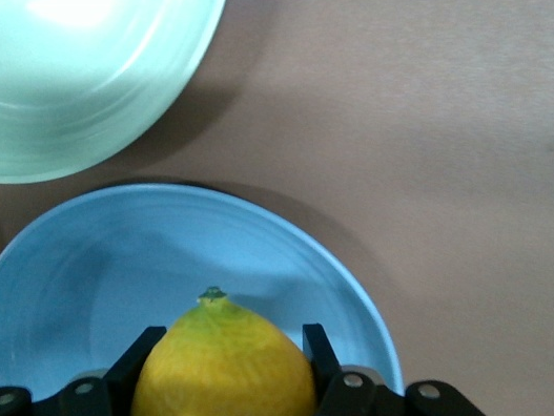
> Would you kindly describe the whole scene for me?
A yellow fruit with a greenish top sits between two black gripper jaws, over a round blue dish. Part of a pale green dish shows at the upper left, and both dishes rest on a plain brownish-grey surface.
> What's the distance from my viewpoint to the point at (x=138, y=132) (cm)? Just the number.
14.8
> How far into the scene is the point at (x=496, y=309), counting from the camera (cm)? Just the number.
18.6
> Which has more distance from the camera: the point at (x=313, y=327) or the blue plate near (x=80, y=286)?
blue plate near (x=80, y=286)
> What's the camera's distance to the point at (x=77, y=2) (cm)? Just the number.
15.9
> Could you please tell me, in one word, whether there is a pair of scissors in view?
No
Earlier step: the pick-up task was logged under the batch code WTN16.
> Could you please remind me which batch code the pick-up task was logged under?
Batch code WTN16
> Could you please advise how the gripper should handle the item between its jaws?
Hold it with gentle, even pressure on both sides so that its skin isn't bruised.
